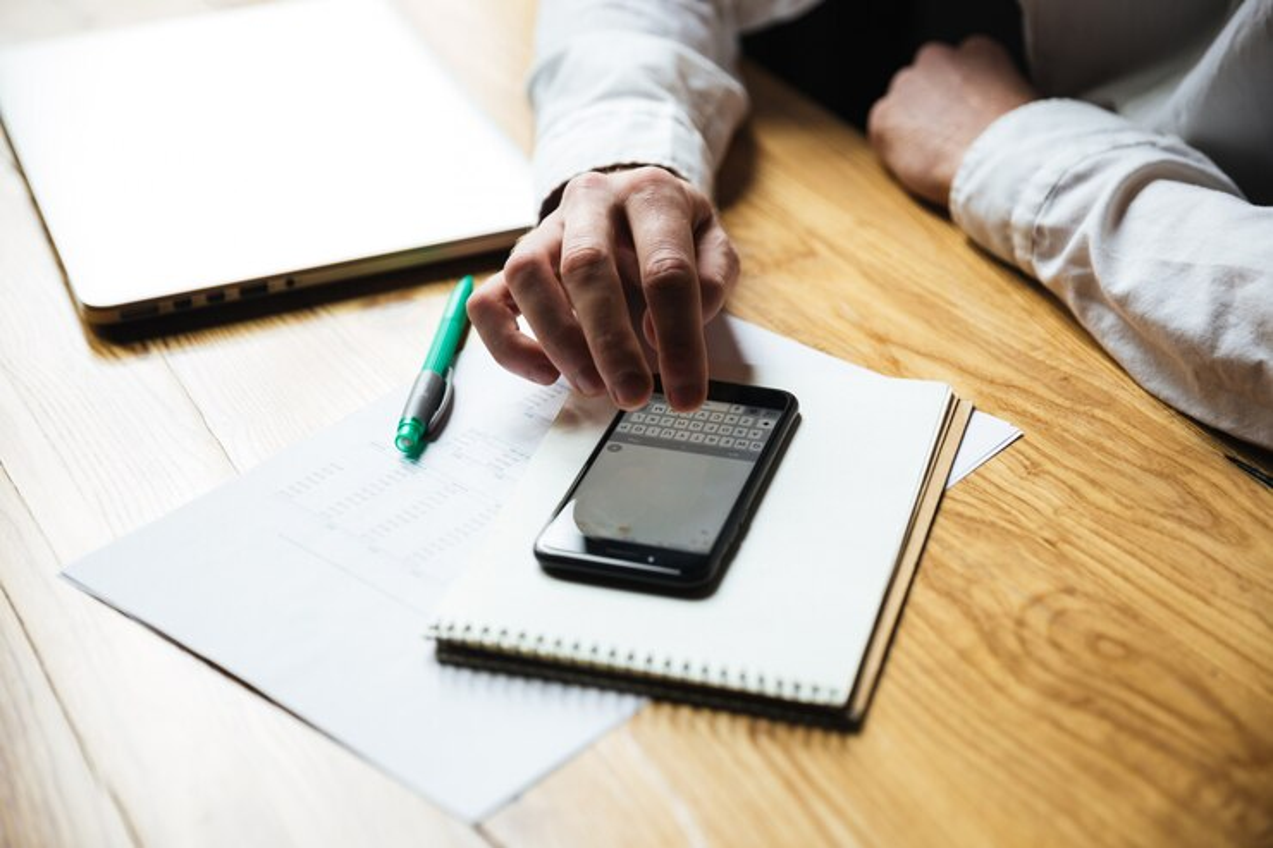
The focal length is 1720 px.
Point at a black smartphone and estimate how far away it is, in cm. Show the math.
Pixel: (670, 491)
Endpoints: (559, 577), (793, 398)
Span in the image = √((793 - 559)² + (577 - 398)²) = 295 px
Actual span ≈ 12.2 cm
Depth = focal length × actual span / span in the image = 1720 × 12.2 / 295 = 71.1 cm
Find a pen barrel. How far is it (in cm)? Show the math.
Pixel: (449, 329)
Endpoints: (434, 372), (468, 277)
Span in the image = √((468 - 434)² + (372 - 277)²) = 101 px
Actual span ≈ 4.8 cm
Depth = focal length × actual span / span in the image = 1720 × 4.8 / 101 = 81.7 cm
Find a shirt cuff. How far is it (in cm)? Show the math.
Pixel: (1027, 171)
Endpoints: (964, 231), (1093, 105)
Span in the image = √((1093 - 964)² + (231 - 105)²) = 180 px
Actual span ≈ 9.1 cm
Depth = focal length × actual span / span in the image = 1720 × 9.1 / 180 = 87.0 cm
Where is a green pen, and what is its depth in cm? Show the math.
Pixel: (434, 377)
Endpoints: (408, 454), (468, 276)
Span in the image = √((468 - 408)² + (454 - 276)²) = 188 px
Actual span ≈ 8.6 cm
Depth = focal length × actual span / span in the image = 1720 × 8.6 / 188 = 78.7 cm
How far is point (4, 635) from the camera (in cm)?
69.2
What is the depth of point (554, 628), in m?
0.666
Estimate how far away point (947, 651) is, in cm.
67.2
